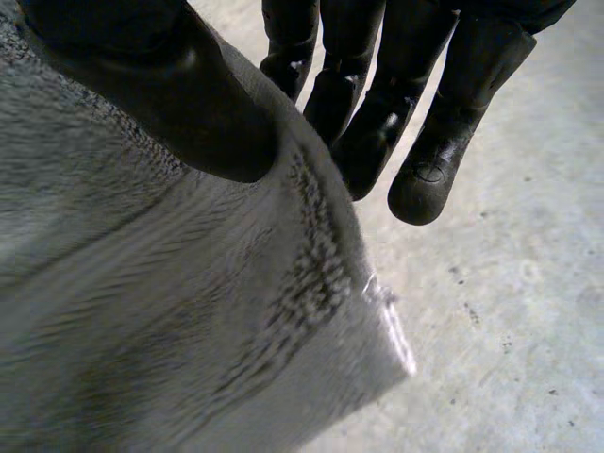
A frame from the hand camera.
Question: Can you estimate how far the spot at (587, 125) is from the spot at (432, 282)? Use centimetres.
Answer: 52.4 cm

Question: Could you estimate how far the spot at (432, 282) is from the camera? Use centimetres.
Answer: 63.8 cm

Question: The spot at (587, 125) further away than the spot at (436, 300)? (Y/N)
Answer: Y

